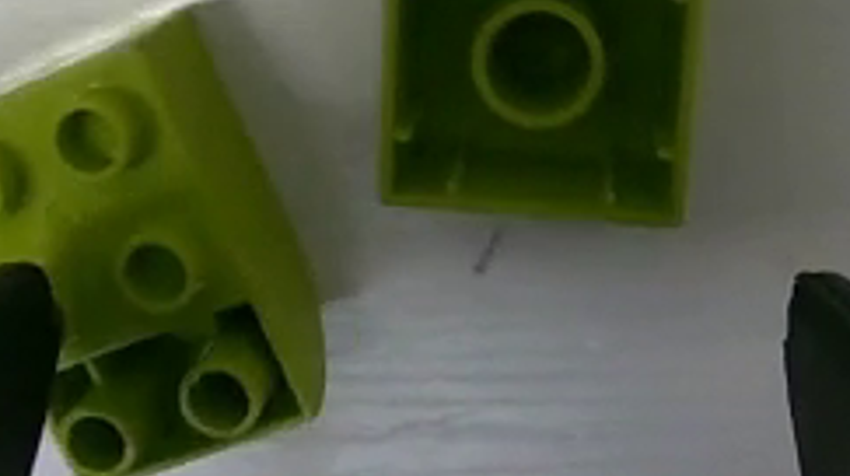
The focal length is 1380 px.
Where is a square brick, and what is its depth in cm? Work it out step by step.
Pixel: (547, 57)
Opposite edges: (387, 48), (694, 70)
Apparent size = sqrt((694 - 387)^2 + (70 - 48)^2) = 308 px
Physical size: about 3.2 cm
Depth = focal length * physical size / apparent size = 1380 * 3.2 / 308 = 14.3 cm
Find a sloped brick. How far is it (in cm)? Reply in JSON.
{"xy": [124, 225], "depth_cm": 14.8}
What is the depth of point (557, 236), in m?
0.166
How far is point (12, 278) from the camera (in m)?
0.139
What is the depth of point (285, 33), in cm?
16.2
